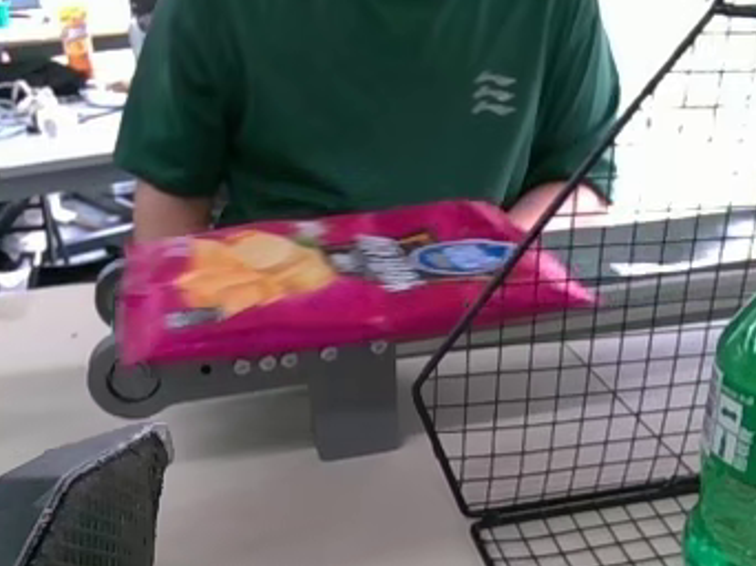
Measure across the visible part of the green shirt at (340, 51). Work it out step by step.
True size ≈ 44.4 cm
Opposite edges: (140, 65), (605, 33)
Size in pixels = √((605 − 140)² + (65 − 33)²) = 466 px
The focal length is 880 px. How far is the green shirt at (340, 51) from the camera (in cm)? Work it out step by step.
Distance from the camera = focal length × true size ÷ size in pixels = 880 × 44.4 ÷ 466 = 83.8 cm
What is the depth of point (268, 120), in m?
0.807
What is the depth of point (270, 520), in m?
0.379
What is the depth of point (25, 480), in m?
0.076
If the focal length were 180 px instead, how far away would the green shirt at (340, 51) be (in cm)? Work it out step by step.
Distance from the camera = focal length × true size ÷ size in pixels = 180 × 44.4 ÷ 466 = 17.2 cm
